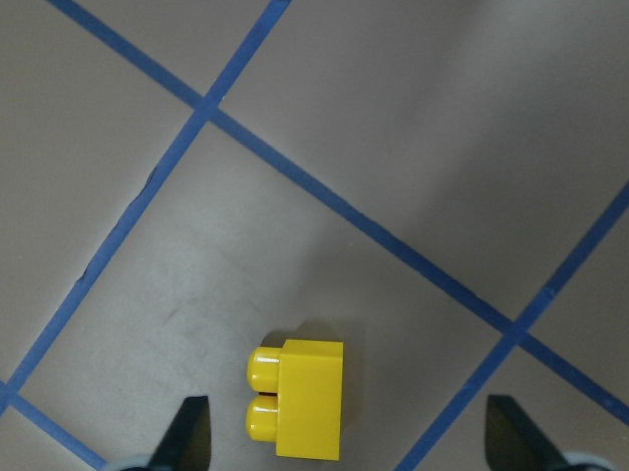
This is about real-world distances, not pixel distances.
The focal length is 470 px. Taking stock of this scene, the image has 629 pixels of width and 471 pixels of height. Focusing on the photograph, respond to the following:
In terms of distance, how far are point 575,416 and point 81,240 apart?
0.33 m

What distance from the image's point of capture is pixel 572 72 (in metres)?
0.27

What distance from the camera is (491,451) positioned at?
142 millimetres

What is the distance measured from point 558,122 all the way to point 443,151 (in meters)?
0.07

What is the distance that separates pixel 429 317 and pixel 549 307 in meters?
0.07

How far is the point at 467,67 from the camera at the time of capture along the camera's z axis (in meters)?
0.28

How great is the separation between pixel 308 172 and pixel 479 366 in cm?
16.1

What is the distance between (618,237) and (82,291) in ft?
1.10

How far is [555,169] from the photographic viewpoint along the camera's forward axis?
0.910 feet

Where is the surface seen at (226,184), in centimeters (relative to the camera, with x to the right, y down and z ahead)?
(-5.5, -3.2, 29.1)

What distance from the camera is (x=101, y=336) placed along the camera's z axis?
11.97 inches

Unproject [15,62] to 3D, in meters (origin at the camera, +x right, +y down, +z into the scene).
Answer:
(-0.188, -0.109, 0.291)

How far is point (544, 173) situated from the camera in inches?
10.95

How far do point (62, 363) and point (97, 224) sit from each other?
9.6 cm

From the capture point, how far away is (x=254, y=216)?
29.1cm

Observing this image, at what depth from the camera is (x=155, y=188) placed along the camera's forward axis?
293mm

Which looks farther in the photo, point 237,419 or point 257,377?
point 237,419

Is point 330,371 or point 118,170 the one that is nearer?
point 330,371

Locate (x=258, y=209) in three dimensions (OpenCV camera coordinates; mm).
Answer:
(-35, -16, 291)

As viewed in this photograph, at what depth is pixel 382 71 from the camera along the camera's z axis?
279mm

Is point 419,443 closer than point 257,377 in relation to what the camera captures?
No
